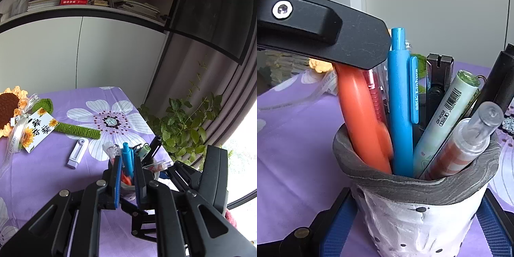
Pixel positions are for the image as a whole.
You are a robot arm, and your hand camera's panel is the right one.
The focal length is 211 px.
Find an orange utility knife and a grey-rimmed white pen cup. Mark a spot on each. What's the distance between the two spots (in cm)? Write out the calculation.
Orange utility knife: pixel (360, 114), depth ≈ 8.0 cm
Grey-rimmed white pen cup: pixel (418, 227), depth ≈ 7.6 cm
Offset in the image plane ≈ 4.9 cm
Depth offset = 8.0 − 7.6 = 0.4 cm
Total distance = √(offset in the image plane² + depth offset²) = √(4.9² + 0.4²) = 4.9 cm
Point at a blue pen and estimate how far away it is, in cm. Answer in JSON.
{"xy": [400, 108], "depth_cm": 9.0}
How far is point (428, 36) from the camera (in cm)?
65.5
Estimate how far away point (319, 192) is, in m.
0.178
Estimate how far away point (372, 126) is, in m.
0.084
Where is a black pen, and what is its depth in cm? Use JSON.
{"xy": [503, 81], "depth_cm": 6.6}
